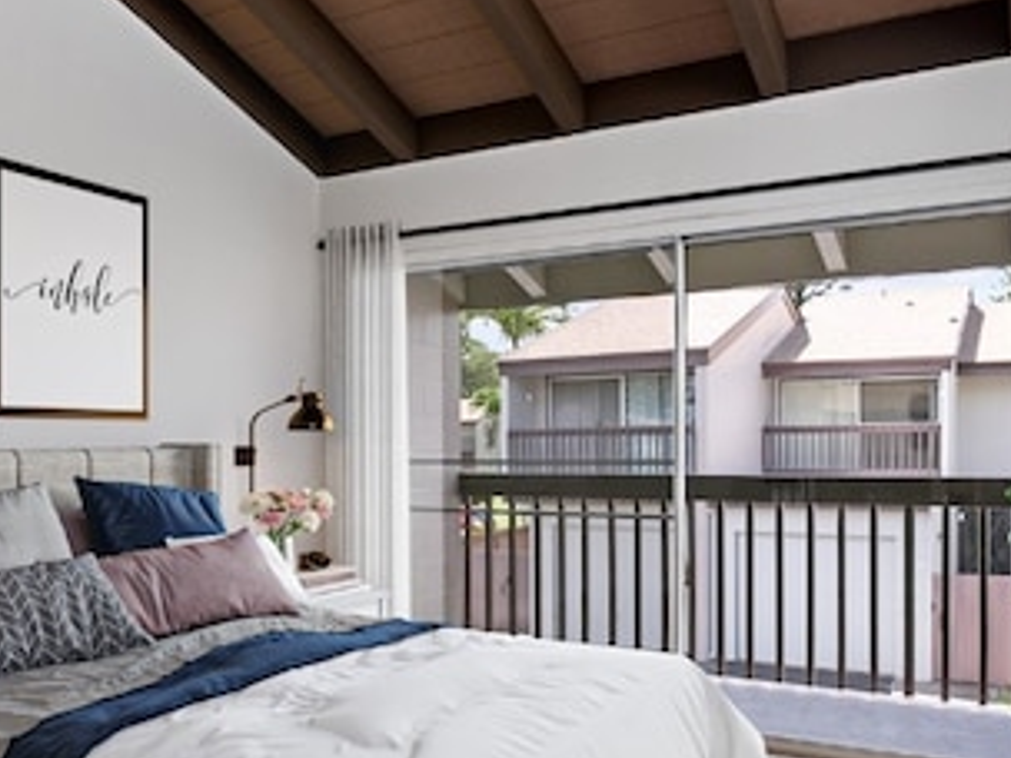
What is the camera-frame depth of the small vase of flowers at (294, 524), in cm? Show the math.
Edge pixels: (244, 516), (332, 516)
Physical span across the view ≈ 36.3 cm
Span in the image = 332 - 244 = 88 px
Focal length ≈ 1040 px
Distance from the camera = focal length × physical span / span in the image = 1040 × 36.3 / 88 = 429.0 cm
